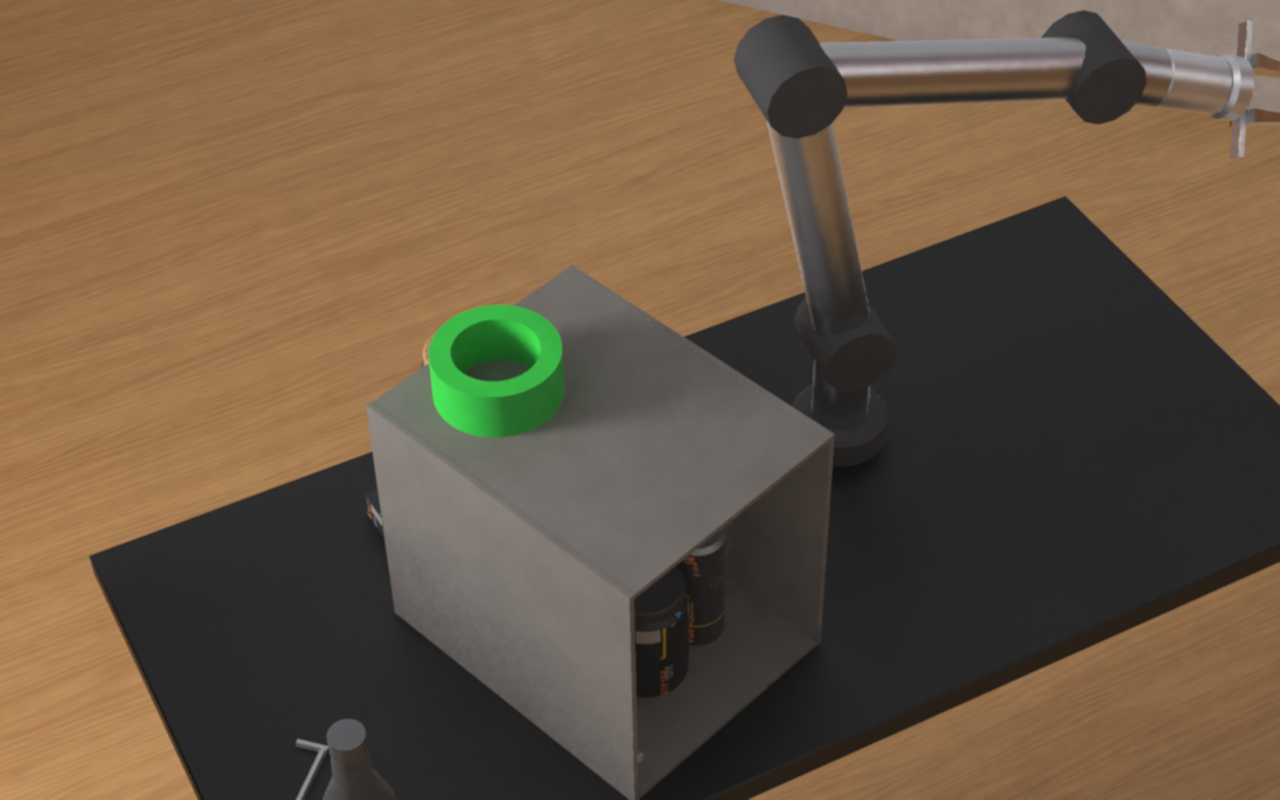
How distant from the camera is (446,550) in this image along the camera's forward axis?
1.972 meters

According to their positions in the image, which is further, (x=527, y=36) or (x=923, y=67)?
(x=527, y=36)

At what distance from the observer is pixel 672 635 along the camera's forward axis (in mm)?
1989

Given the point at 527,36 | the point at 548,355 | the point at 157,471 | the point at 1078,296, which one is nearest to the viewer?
the point at 548,355

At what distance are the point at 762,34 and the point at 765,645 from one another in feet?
1.836

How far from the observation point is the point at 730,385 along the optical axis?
1944 mm

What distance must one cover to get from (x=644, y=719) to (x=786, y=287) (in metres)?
1.853

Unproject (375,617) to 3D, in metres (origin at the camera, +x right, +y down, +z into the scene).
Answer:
(-0.248, 0.204, 2.123)

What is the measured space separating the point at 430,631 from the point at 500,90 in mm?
2251

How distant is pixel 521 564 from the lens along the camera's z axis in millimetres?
1881

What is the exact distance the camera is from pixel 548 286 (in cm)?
203.6

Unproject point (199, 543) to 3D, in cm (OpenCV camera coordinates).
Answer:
(-42.6, 13.9, 219.1)

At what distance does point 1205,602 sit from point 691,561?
1.531 m

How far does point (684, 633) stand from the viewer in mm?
2008

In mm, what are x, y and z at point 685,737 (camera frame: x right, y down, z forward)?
(40, 300, 2014)

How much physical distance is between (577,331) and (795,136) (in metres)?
0.257

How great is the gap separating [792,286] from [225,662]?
6.178ft

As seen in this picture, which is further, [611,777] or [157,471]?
[157,471]

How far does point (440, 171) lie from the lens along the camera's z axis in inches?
158.79

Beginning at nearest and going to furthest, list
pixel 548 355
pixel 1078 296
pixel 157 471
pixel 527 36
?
1. pixel 548 355
2. pixel 1078 296
3. pixel 157 471
4. pixel 527 36

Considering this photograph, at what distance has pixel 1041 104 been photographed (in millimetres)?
4148

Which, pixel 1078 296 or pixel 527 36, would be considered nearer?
pixel 1078 296

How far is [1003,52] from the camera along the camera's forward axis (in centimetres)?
202.2
